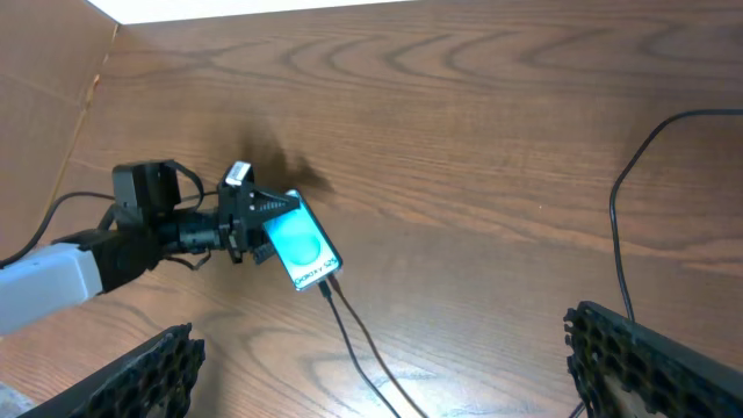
1. For this image, determine the depth of the phone.
approximately 49cm
2. For the phone, what's the left/right correction for the gripper?
left: 8cm
